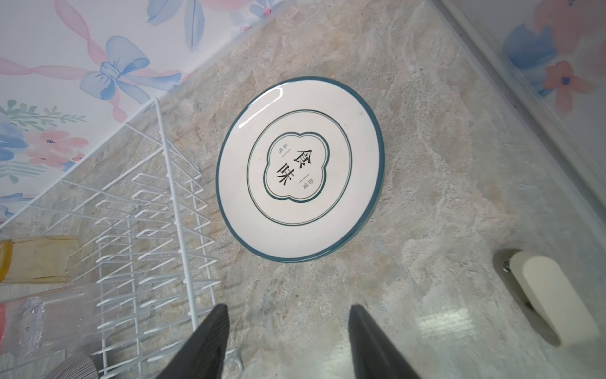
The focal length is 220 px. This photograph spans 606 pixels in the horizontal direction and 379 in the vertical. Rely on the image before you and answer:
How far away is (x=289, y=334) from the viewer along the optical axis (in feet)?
0.844

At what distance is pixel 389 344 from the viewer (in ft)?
0.233

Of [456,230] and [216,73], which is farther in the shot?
[216,73]

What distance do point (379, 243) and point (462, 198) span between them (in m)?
0.089

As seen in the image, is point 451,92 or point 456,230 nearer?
point 456,230

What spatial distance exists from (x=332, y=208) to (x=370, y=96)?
146 millimetres

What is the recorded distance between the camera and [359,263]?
0.248 m

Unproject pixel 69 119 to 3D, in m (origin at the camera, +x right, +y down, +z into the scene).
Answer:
(-0.481, -0.136, 0.420)

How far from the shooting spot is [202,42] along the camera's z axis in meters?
0.394

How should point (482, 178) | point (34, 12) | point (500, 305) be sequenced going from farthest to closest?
1. point (34, 12)
2. point (482, 178)
3. point (500, 305)

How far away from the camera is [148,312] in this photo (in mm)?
335

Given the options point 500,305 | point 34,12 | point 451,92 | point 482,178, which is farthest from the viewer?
point 34,12

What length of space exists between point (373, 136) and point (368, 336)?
183 mm

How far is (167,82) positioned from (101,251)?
13.40 inches

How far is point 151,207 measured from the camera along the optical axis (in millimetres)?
378

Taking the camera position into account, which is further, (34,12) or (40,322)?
(34,12)

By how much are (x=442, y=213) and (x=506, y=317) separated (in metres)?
0.092

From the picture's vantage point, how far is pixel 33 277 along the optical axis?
33.0cm

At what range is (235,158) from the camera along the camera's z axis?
0.945 ft

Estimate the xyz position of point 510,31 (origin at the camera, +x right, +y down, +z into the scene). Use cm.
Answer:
(22.8, -16.3, 26.2)

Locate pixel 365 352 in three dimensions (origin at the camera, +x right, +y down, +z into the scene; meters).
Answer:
(0.021, 0.052, 0.076)

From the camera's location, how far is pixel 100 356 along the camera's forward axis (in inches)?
13.55

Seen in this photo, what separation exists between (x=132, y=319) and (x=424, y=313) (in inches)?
16.78
